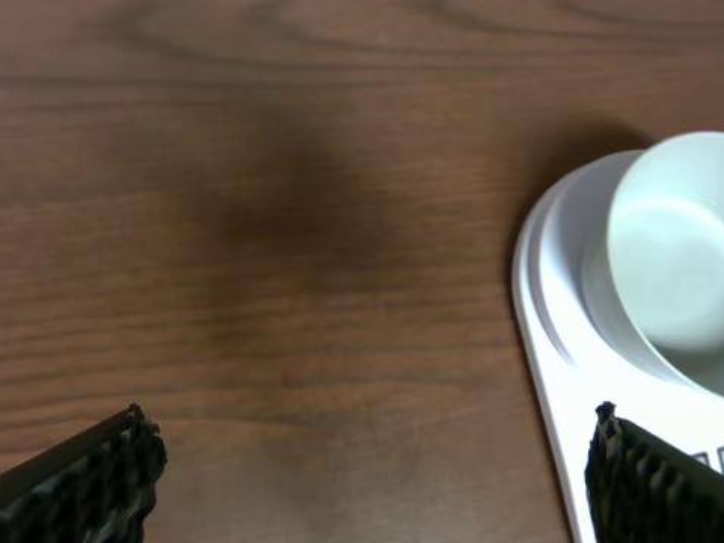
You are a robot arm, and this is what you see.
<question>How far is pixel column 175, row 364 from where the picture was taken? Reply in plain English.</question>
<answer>Pixel column 175, row 364 sits about 25.1cm away.</answer>
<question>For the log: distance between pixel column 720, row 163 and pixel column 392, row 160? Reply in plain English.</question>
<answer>16.5cm or so.</answer>
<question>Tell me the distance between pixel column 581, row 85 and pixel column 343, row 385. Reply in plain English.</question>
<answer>Around 24.6cm, point to point.</answer>
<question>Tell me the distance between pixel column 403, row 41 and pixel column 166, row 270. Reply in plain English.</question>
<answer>About 20.4cm.</answer>
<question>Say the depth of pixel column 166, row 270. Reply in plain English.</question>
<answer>Close to 26.3cm.</answer>
